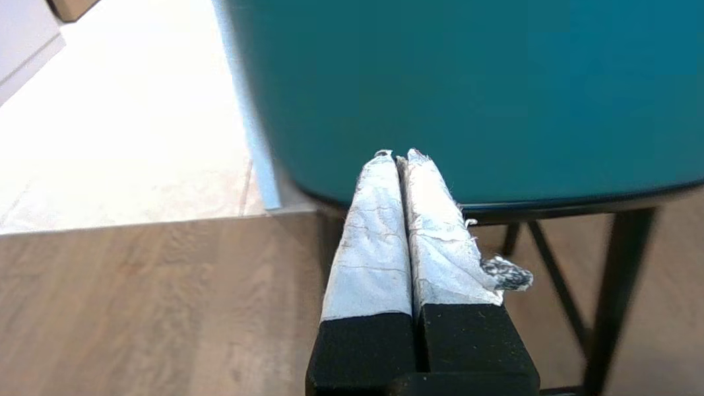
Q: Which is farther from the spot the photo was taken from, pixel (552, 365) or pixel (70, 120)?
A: Pixel (70, 120)
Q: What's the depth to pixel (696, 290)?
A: Approximately 0.866 m
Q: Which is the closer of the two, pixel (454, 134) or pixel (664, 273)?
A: Pixel (454, 134)
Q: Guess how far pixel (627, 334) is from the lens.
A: Approximately 0.806 m
